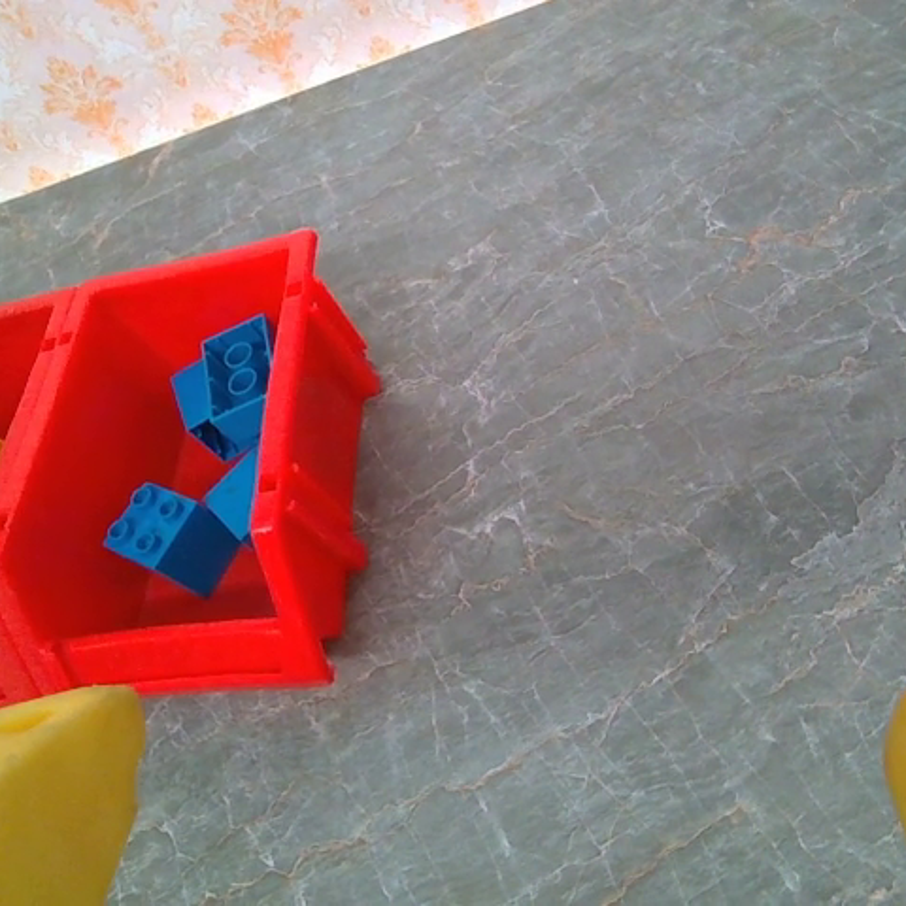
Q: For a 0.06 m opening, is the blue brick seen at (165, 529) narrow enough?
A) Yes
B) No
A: A)
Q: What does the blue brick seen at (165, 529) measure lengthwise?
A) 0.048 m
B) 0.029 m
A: A)
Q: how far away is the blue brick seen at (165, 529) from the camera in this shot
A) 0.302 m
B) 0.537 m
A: A)
